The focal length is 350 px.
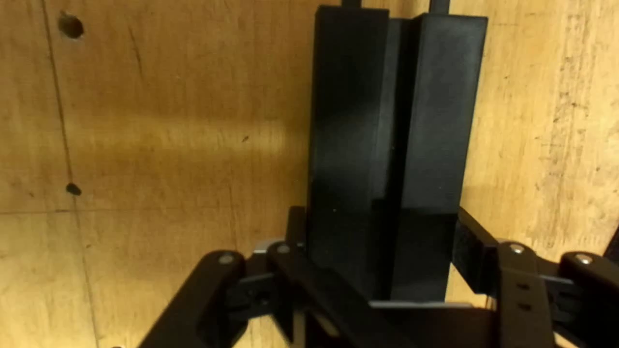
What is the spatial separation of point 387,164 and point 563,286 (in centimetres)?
7.2

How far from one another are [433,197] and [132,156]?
0.13 meters

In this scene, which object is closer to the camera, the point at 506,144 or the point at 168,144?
the point at 168,144

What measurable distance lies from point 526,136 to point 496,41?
51 millimetres

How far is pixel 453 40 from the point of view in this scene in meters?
0.13

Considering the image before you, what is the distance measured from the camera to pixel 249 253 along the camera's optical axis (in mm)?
182

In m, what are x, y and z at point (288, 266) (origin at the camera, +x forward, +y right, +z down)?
(0.110, -0.007, 0.028)

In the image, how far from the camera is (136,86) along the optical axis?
0.16 m

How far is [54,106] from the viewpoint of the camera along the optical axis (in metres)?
0.15

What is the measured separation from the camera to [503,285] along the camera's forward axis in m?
0.10

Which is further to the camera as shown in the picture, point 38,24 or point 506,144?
point 506,144

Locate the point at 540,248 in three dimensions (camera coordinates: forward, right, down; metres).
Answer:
(0.203, 0.131, 0.041)

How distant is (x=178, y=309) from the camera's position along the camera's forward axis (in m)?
0.09

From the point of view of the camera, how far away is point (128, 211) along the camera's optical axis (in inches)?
6.64

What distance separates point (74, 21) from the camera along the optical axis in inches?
5.77

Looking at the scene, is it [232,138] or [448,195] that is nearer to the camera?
[448,195]

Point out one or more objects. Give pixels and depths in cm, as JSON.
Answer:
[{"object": "grooved black bar", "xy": [358, 121], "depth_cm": 13.6}]

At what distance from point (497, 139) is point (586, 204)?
0.07 m
